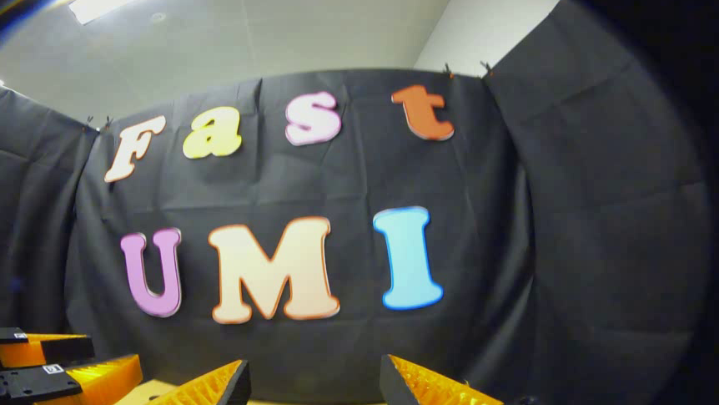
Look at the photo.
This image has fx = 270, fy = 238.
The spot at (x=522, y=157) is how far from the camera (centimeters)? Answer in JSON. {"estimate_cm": 90}
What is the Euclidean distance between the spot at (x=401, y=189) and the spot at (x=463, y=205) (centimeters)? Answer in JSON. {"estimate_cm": 21}
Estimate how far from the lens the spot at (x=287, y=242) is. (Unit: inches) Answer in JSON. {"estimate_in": 29}
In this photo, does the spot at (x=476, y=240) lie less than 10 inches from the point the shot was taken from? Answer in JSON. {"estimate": false}
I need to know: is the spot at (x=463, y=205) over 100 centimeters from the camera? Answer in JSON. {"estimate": false}
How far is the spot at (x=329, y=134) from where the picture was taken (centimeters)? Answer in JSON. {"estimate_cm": 91}
